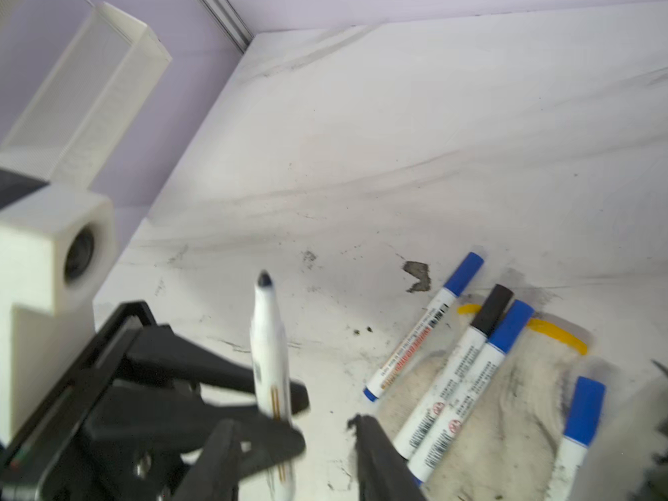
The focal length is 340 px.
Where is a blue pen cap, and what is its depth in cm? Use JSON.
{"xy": [510, 326], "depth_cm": 22.7}
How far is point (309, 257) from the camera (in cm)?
37.5
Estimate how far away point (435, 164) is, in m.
0.33
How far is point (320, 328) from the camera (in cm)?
33.3
